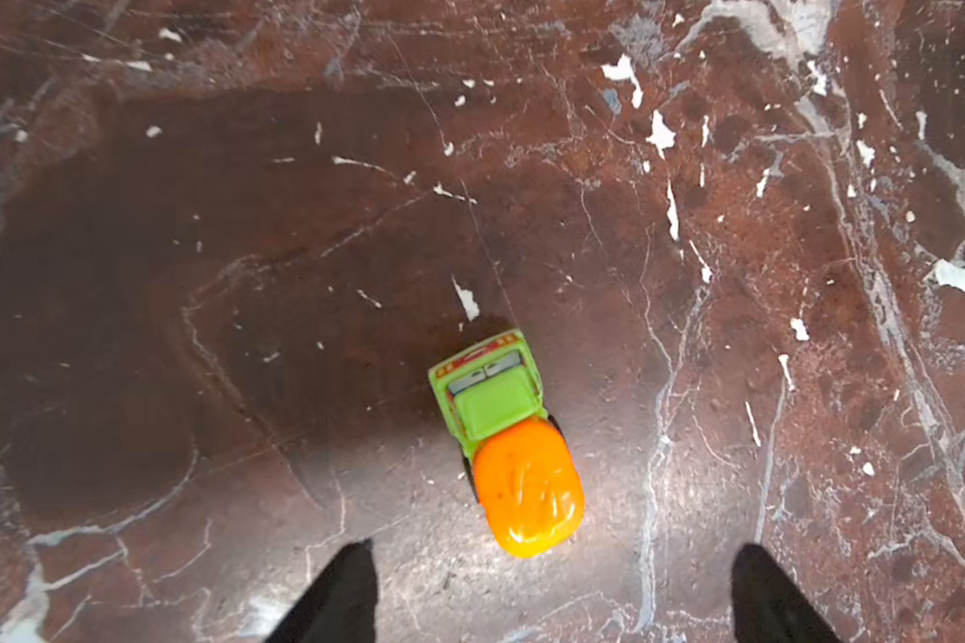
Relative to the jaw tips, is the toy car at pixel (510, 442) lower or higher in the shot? Higher.
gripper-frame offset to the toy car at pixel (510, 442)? Left 11 mm / down 20 mm / forward 51 mm.
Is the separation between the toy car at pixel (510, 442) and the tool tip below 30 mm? No.
